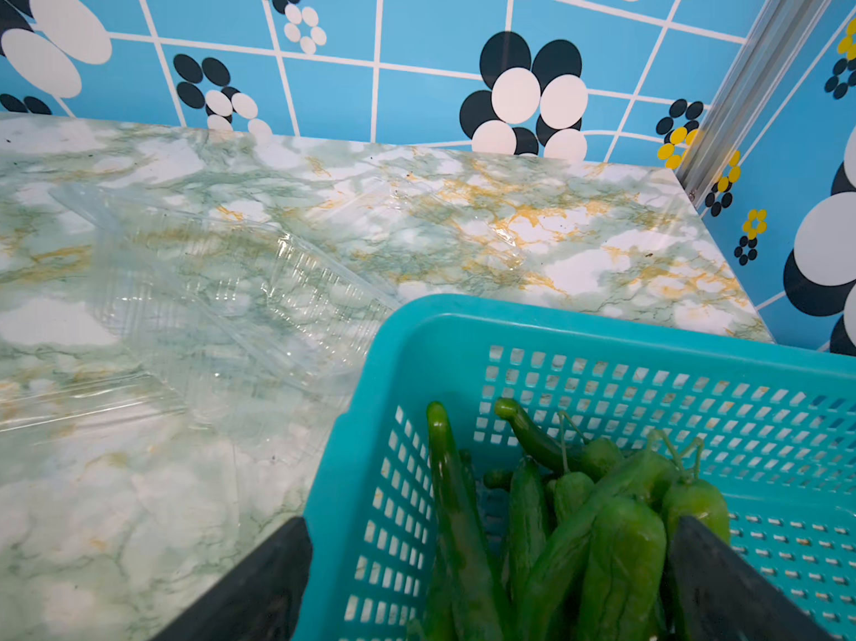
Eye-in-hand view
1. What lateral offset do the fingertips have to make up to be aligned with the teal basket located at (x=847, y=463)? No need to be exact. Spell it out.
Right: two hundred eighteen millimetres
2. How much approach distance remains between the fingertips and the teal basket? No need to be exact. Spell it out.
One hundred four millimetres
